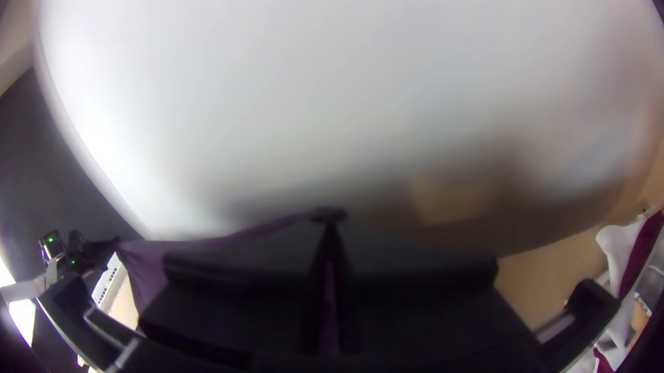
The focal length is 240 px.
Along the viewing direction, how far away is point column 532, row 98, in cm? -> 18.4 centimetres.
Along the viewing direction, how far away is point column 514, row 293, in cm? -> 16.3 centimetres.
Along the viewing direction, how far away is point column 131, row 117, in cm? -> 29.4 centimetres.
